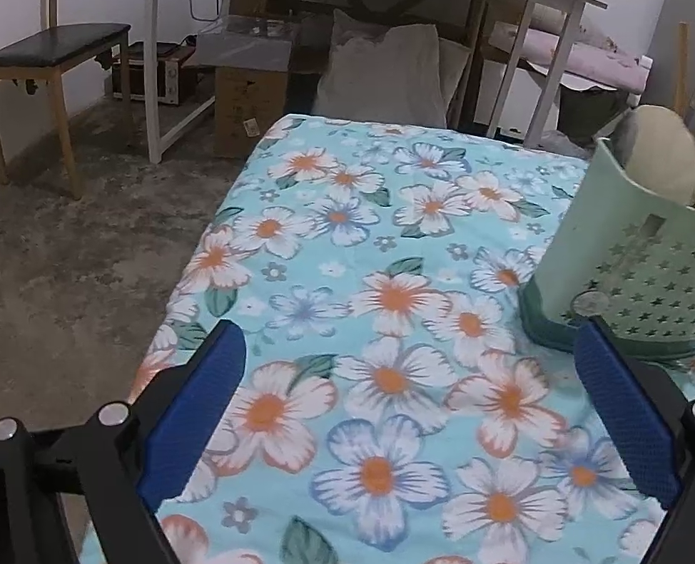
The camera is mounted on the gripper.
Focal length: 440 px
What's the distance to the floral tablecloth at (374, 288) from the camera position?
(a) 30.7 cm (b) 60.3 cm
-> a
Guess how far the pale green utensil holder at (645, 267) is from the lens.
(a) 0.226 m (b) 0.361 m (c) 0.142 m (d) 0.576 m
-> a
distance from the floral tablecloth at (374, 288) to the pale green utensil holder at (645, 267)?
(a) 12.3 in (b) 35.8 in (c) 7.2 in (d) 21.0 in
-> c
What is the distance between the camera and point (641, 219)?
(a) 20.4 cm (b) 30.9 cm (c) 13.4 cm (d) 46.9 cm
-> a
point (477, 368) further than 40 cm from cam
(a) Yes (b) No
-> b
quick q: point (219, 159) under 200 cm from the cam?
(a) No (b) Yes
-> b
